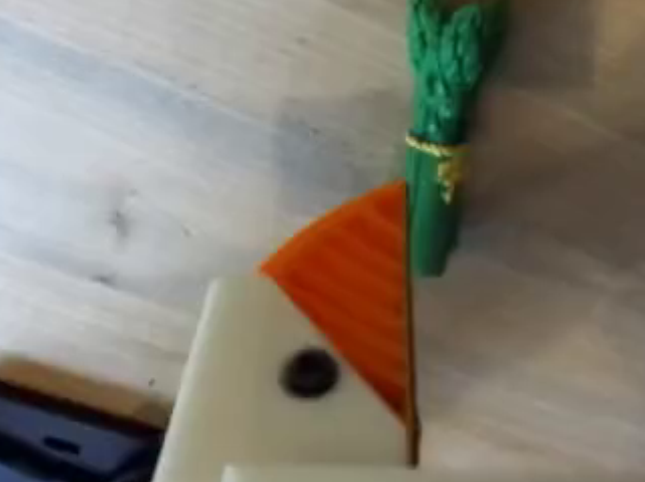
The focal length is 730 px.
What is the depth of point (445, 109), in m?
0.256
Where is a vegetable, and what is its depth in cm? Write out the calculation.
Location: (445, 115)
Endpoints: (423, 277), (457, 6)
Size in pixels = √((457 - 423)² + (277 - 6)²) = 273 px
Physical size ≈ 9.9 cm
Depth = focal length · physical size / size in pixels = 730 · 9.9 / 273 = 26.5 cm
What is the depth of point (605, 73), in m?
0.280
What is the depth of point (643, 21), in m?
0.275
